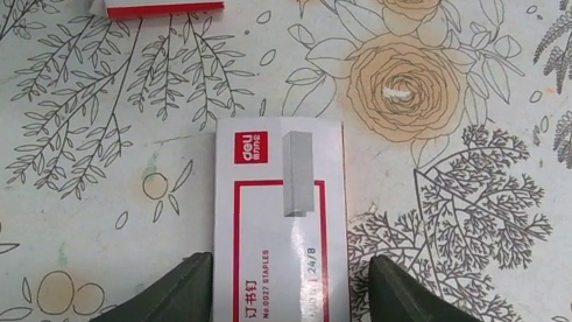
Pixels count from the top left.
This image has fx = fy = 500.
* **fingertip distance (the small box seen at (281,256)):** 0.8 cm.
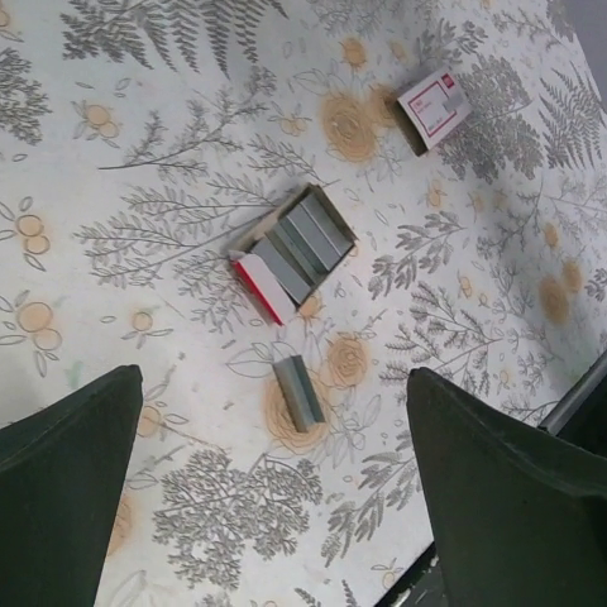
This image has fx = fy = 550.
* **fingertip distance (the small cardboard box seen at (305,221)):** 15.0 cm.
